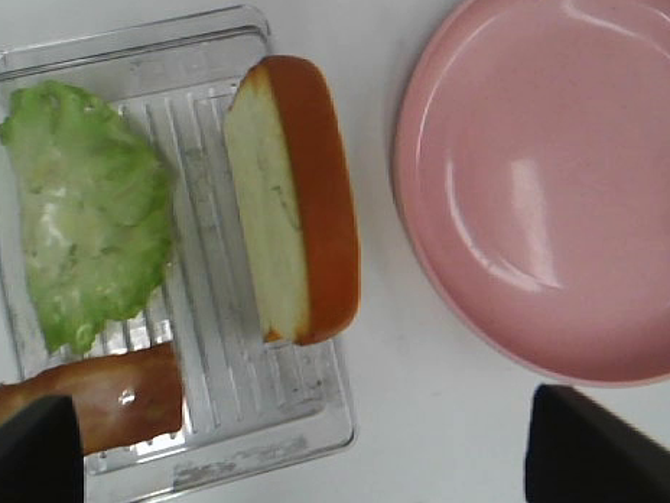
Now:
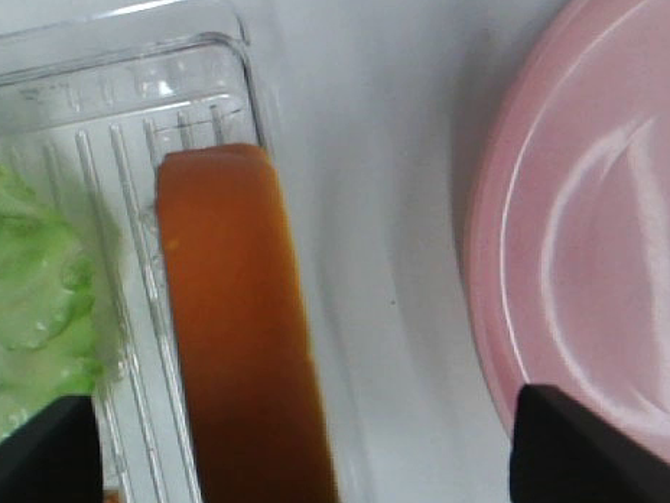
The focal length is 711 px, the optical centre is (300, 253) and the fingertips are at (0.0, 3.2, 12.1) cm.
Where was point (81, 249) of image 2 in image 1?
[159, 164]
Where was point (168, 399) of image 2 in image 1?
[205, 277]
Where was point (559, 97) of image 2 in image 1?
[446, 79]
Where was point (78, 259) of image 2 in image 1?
[157, 170]
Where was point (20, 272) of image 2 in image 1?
[124, 176]
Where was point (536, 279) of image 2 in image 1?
[441, 189]
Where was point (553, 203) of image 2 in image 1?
[448, 143]
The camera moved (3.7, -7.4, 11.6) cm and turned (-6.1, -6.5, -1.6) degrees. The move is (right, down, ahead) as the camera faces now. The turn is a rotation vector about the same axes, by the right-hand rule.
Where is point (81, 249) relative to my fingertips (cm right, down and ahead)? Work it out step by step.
In image 1: (159, 164)
Lens distortion: small
With the camera's turn undone = (159, 164) rotated by (6.1, 6.5, 1.6) degrees = (243, 85)
Parallax in y = 85 − 249 = -164 px
Pixels from centre = 85 − 253 = -168 px
Depth = (focal length × move down − pixels from centre × move ahead) / parallax = (711 × (-7.4) − (-168) × 11.6) / (-164) = (-5261.4 − (-1948.8)) / (-164) = -3312.6 / (-164) = 20.2 cm
Right of the camera = (x − centre x) × depth / focal length = (81 − 300) × 20.2 / 711 = -6.2 cm
Down from the camera = (y − centre y) × depth / focal length = (249 − 253) × 20.2 / 711 = -0.1 cm
Offset = (right, down, depth) − fingertips = (-6.2, -0.1, 20.2) − (0.0, 3.2, 12.1) = (-6.2, -3.3, 8.1) cm
Between the fingers? no
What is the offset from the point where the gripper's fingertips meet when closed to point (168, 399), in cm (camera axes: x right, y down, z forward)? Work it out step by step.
In image 1: (205, 277)
Lens distortion: small
With the camera's turn undone = (205, 277) rotated by (6.1, 6.5, 1.6) degrees = (287, 200)
Parallax in y = 200 − 399 = -199 px
Pixels from centre = 200 − 253 = -53 px
Depth = (focal length × move down − pixels from centre × move ahead) / parallax = (711 × (-7.4) − (-53) × 11.6) / (-199) = (-5261.4 − (-614.8)) / (-199) = -4646.6 / (-199) = 23.3 cm
Right of the camera = (x − centre x) × depth / focal length = (168 − 300) × 23.3 / 711 = -4.3 cm
Down from the camera = (y − centre y) × depth / focal length = (399 − 253) × 23.3 / 711 = 4.8 cm
Offset = (right, down, depth) − fingertips = (-4.3, 4.8, 23.3) − (0.0, 3.2, 12.1) = (-4.3, 1.6, 11.2) cm
Between the fingers? no
